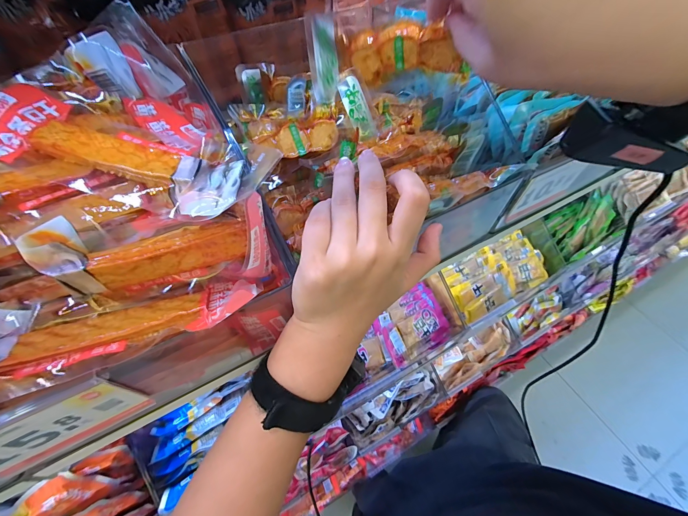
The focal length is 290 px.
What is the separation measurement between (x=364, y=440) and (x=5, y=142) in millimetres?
636

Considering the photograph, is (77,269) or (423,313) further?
(423,313)

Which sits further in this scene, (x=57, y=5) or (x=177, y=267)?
(x=57, y=5)

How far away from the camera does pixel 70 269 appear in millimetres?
157

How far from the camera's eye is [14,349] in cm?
15.0

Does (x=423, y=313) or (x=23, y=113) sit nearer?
(x=23, y=113)

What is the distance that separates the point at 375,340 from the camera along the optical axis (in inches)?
16.73

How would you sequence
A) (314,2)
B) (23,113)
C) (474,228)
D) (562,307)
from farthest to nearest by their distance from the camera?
(562,307), (314,2), (474,228), (23,113)

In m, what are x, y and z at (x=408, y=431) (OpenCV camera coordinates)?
(0.172, 0.463, 0.781)

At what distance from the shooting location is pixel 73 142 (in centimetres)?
17.5

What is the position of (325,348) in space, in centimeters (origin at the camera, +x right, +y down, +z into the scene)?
(-1.2, 6.1, 19.7)

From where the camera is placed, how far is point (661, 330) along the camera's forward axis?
141.9 cm

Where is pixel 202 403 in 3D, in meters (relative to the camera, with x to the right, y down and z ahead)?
(-0.169, 0.175, 0.350)

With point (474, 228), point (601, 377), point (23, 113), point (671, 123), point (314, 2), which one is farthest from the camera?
point (601, 377)

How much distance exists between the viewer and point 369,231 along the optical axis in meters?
0.17

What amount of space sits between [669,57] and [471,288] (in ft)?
1.16

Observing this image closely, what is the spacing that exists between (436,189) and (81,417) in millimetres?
276

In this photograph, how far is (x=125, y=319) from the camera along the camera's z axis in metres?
0.17

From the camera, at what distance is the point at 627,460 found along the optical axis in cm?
114.8

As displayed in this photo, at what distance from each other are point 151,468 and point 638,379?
2.12 meters

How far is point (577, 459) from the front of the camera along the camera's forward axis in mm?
1176

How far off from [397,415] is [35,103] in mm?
679

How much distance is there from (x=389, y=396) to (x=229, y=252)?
1.708 feet
